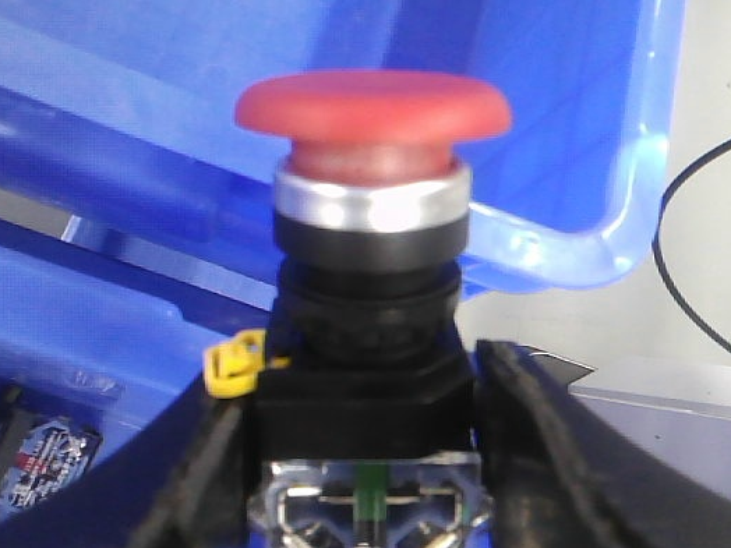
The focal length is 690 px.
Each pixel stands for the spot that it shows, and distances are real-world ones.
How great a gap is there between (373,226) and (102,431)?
0.661 feet

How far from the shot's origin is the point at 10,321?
13.5 centimetres

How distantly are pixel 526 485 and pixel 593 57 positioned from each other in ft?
0.575

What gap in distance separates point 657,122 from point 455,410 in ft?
0.418

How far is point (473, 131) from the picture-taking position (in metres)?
0.094

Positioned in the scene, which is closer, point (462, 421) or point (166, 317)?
point (462, 421)

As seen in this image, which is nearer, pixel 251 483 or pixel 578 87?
pixel 251 483

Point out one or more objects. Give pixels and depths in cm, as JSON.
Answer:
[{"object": "red button", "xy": [371, 113], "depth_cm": 8.6}]

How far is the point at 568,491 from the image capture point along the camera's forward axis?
72mm

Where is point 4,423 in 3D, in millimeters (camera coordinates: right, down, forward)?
(-120, 49, 234)

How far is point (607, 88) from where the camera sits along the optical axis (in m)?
0.206

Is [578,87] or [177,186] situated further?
[578,87]

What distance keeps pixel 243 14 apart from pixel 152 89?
8.36 inches

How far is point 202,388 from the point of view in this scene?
96 millimetres

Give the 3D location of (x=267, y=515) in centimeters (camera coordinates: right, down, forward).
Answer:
(-1.4, 3.4, 10.1)

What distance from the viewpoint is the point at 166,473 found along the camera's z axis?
7.5 cm

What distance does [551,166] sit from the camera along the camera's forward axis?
22.1cm

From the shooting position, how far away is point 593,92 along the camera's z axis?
0.213 metres
